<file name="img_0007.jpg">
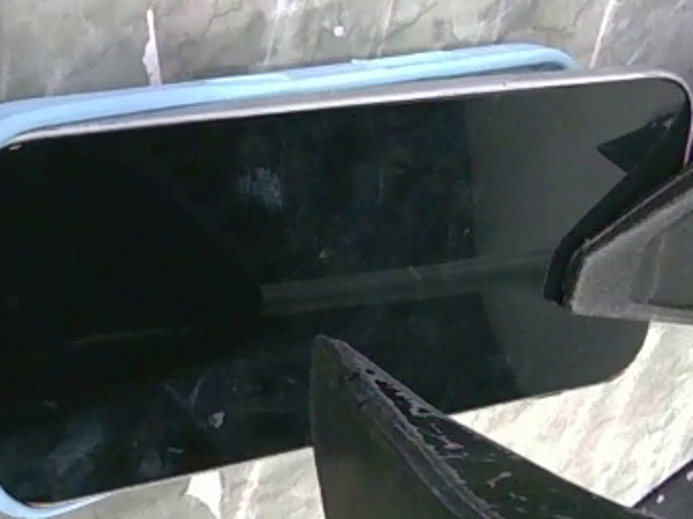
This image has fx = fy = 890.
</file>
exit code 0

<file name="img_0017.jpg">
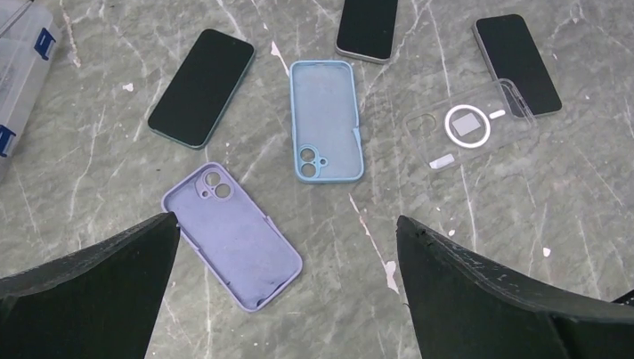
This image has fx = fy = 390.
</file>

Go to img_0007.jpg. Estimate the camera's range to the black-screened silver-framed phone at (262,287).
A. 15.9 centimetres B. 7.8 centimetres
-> A. 15.9 centimetres
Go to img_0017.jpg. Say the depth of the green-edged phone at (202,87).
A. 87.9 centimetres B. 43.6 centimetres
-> B. 43.6 centimetres
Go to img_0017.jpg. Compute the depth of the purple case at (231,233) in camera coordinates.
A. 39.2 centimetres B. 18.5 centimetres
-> A. 39.2 centimetres
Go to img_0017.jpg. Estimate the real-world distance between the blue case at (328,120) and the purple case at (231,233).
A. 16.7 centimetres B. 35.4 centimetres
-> A. 16.7 centimetres
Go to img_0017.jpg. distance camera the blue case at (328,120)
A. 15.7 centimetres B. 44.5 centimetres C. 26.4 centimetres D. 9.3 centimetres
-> B. 44.5 centimetres
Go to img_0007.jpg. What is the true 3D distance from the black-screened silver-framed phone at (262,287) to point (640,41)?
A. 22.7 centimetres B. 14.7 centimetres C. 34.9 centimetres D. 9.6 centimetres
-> B. 14.7 centimetres
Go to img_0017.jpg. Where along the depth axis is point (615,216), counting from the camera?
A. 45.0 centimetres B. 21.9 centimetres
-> A. 45.0 centimetres
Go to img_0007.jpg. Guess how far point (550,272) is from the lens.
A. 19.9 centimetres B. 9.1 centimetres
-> A. 19.9 centimetres
